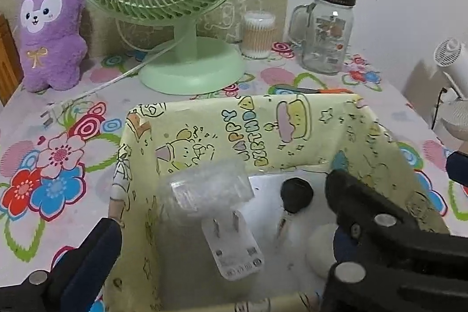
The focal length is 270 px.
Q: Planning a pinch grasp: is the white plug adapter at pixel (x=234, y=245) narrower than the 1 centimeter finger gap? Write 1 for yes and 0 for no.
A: 0
